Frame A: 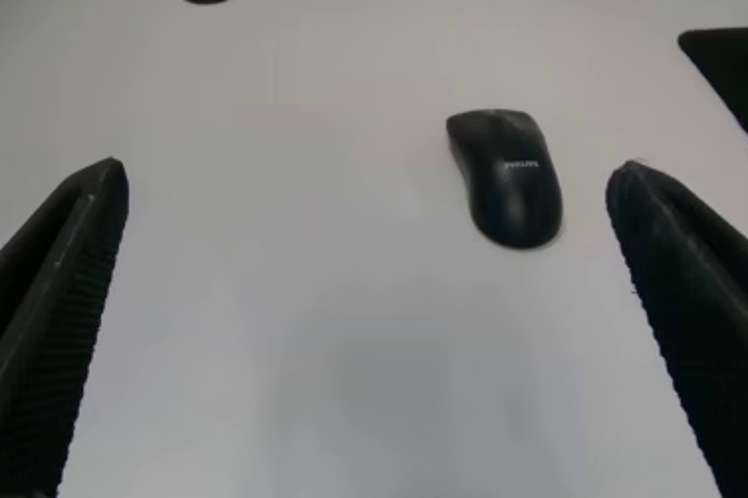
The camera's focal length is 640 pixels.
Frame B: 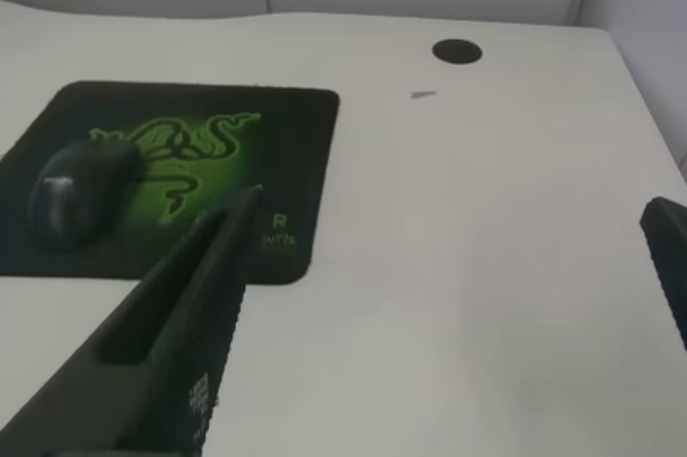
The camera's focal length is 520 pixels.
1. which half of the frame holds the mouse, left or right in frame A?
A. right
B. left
A
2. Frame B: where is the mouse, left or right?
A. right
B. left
B
